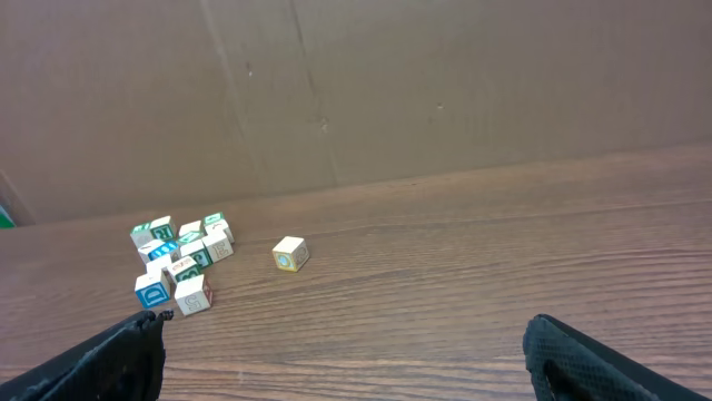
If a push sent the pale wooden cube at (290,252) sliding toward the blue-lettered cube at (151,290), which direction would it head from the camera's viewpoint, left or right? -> Left.
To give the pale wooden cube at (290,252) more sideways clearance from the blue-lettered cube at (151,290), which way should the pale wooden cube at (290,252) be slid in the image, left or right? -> Right.
